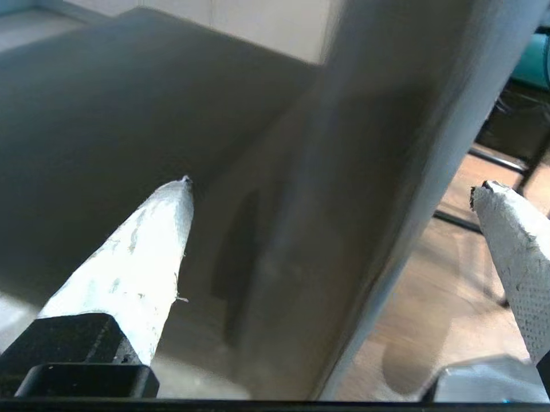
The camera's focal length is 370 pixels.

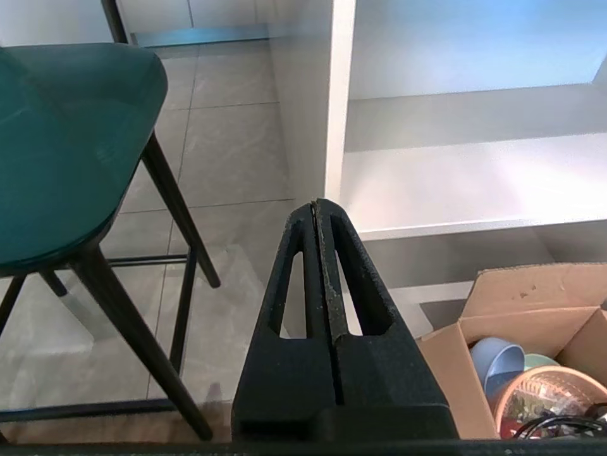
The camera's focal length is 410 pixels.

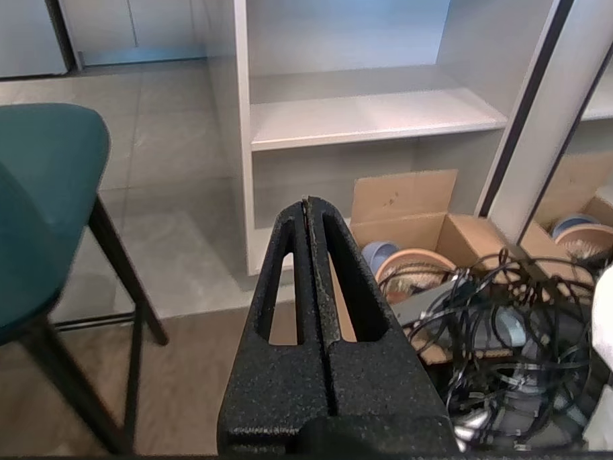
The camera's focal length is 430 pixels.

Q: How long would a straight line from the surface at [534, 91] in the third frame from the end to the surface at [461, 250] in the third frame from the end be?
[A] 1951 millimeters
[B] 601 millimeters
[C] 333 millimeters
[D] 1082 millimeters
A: B
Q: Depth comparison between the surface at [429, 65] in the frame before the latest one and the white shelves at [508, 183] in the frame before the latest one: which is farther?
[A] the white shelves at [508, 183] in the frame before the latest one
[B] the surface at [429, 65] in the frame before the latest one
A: B
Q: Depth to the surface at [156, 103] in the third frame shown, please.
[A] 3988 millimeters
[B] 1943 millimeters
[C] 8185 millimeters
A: B
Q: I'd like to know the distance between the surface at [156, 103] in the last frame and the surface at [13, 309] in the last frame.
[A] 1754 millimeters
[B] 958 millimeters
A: A
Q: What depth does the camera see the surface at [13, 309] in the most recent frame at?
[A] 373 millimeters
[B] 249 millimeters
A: A
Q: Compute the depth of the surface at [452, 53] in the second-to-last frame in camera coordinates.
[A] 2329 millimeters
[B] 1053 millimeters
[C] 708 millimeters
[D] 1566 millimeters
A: C
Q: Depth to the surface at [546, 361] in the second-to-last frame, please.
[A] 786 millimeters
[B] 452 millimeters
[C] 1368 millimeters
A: A
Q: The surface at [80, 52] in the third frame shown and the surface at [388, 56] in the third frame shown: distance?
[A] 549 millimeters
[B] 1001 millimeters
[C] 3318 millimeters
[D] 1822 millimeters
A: D
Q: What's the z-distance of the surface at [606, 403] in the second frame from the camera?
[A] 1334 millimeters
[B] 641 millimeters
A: B
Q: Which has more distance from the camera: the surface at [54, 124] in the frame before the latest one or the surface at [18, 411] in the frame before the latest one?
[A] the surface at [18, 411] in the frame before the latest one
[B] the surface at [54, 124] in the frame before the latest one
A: A
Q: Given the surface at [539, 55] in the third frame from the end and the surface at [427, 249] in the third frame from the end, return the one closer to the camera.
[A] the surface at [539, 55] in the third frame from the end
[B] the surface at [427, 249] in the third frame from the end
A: A
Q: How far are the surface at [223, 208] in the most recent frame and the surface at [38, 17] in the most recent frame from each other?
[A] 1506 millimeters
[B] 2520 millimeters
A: A
